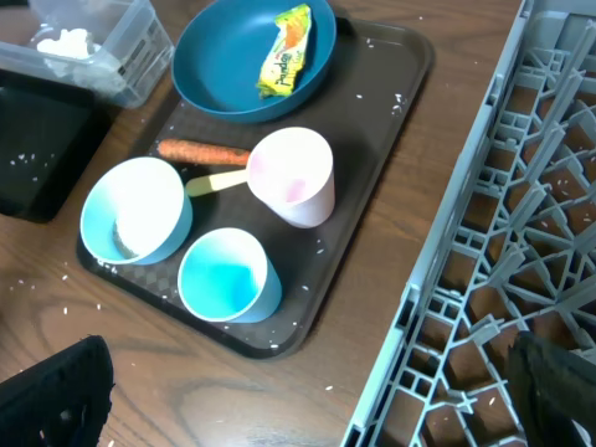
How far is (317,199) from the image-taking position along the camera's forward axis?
0.346 meters

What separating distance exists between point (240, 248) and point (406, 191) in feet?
0.583

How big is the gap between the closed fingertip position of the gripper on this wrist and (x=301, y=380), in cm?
29.0

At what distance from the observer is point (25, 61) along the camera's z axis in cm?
51.4

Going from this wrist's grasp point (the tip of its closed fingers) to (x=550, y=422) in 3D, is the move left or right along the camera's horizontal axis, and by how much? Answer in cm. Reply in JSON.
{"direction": "right", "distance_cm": 4.8}

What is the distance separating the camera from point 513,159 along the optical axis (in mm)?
382

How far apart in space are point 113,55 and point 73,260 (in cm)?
24.4

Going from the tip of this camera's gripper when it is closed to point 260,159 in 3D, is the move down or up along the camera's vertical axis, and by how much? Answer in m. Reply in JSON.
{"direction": "up", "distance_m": 0.092}

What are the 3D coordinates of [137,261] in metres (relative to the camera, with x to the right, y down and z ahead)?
(-0.161, 0.038, 0.404)

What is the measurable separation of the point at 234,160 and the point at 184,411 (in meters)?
0.259

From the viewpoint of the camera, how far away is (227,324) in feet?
1.302

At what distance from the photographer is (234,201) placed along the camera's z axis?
1.467 ft

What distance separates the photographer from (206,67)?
51.4 cm

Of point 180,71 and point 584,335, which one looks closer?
point 584,335

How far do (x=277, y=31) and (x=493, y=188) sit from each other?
1.093ft

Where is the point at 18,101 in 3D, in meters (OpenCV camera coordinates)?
(-0.420, -0.184, 0.602)

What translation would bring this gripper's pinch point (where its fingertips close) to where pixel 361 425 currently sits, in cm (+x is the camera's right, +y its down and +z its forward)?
(3.9, 9.1, 15.4)

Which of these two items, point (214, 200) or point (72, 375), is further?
point (214, 200)

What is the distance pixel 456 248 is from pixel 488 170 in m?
0.082

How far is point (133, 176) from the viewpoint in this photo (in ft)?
1.467

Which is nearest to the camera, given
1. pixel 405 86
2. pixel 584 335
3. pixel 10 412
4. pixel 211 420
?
pixel 10 412

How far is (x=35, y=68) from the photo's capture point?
528 millimetres

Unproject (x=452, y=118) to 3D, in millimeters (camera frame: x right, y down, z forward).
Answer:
(165, -112, 426)

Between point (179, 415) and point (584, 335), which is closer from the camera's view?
point (584, 335)

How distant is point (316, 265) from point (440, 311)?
0.122 meters

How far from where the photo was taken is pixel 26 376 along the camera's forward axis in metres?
0.074

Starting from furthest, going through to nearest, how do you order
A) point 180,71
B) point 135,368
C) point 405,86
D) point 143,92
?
point 143,92, point 180,71, point 405,86, point 135,368
